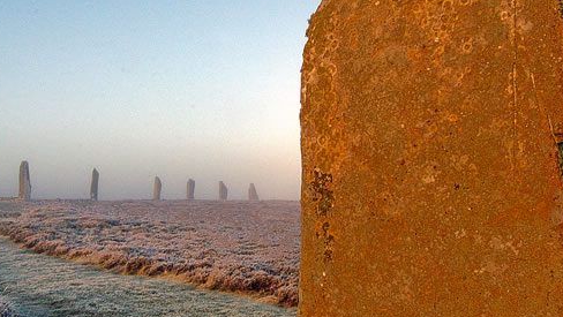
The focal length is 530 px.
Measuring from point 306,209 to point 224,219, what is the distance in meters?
25.8

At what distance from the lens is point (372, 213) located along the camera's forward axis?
3.59 metres

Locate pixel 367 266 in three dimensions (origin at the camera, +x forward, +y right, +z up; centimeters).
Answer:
(358, 57, -74)

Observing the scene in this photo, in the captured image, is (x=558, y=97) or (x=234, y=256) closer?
(x=558, y=97)

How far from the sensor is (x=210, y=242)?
56.3 feet

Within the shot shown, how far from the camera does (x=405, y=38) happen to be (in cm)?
361

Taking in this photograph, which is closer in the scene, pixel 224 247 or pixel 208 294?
pixel 208 294

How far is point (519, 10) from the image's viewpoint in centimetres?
323

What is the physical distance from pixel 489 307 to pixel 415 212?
70cm

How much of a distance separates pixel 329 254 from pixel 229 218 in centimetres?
2686

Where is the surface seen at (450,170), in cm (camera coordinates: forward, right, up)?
(332, 103, -8)

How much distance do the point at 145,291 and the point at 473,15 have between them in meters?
7.71

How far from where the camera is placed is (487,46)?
3295 millimetres

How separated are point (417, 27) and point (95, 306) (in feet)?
21.8

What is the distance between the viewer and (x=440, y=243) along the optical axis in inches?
131

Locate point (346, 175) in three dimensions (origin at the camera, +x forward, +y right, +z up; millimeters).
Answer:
(3743, 451, -130)

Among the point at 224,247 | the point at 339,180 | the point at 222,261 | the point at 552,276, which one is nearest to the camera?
the point at 552,276

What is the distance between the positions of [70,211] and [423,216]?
89.3 feet

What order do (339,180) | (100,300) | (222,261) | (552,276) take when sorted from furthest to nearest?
(222,261) > (100,300) > (339,180) > (552,276)

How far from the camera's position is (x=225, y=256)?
43.8 ft

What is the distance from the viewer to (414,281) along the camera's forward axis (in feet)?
11.1

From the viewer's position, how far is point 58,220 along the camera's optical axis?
807 inches

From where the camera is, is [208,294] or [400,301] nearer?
[400,301]
